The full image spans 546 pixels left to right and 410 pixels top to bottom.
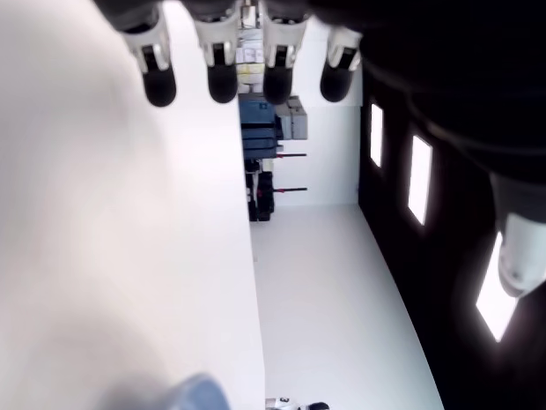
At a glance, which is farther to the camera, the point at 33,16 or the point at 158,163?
the point at 158,163

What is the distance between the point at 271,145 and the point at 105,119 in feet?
15.958

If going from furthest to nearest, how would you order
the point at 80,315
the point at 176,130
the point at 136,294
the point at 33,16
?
the point at 176,130, the point at 136,294, the point at 80,315, the point at 33,16

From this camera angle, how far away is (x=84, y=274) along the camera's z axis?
0.089 meters

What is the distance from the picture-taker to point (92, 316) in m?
0.090

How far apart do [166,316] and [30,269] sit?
0.101m

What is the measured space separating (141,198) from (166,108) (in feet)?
0.187

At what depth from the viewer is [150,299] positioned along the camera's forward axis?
13.9cm

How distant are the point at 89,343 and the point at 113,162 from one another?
2.25 inches

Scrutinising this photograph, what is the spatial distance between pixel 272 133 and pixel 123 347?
189.70 inches

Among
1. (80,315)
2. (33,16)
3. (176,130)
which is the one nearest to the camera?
(33,16)

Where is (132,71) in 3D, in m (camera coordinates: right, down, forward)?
(-0.052, -0.049, 0.122)

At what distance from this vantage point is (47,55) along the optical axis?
2.75 inches

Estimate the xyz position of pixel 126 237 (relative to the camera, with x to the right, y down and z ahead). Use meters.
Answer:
(-0.050, 0.011, 0.119)

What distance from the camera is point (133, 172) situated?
0.127 metres

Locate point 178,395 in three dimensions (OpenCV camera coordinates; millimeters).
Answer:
(-25, 51, 85)

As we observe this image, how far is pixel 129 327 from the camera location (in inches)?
4.55

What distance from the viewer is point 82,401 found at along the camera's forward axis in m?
0.073

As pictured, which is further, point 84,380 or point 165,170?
point 165,170

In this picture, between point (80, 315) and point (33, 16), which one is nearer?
point (33, 16)

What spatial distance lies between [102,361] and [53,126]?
0.067 m

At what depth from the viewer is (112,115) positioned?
108 mm

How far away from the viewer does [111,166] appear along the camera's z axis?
10.8cm
